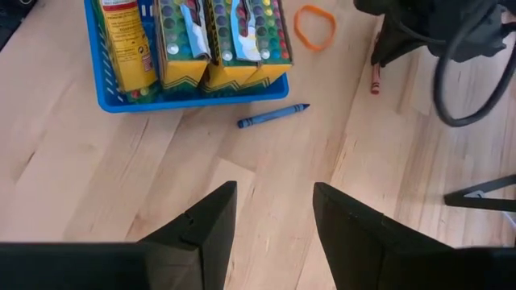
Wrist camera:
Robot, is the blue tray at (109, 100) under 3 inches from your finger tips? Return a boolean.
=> False
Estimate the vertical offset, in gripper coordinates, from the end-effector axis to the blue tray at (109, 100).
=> Up: 0.8 inches
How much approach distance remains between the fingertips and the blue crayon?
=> 7.6 inches
